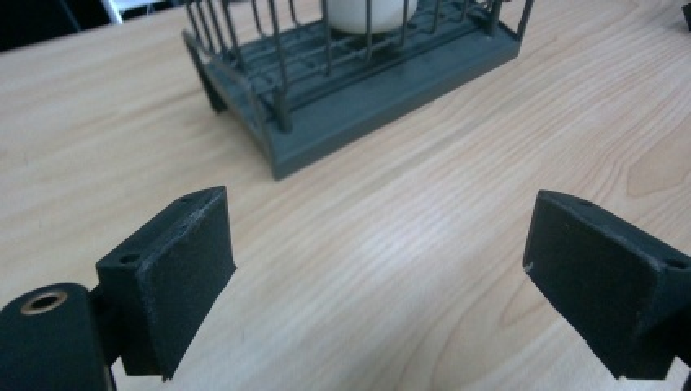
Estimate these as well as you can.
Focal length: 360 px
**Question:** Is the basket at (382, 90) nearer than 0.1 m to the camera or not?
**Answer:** Nope.

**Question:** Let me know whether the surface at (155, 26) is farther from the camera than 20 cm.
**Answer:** Yep.

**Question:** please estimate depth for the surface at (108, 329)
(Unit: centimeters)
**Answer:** 6.1 cm.

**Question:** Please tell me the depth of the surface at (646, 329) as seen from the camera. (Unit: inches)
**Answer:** 2.5 in.

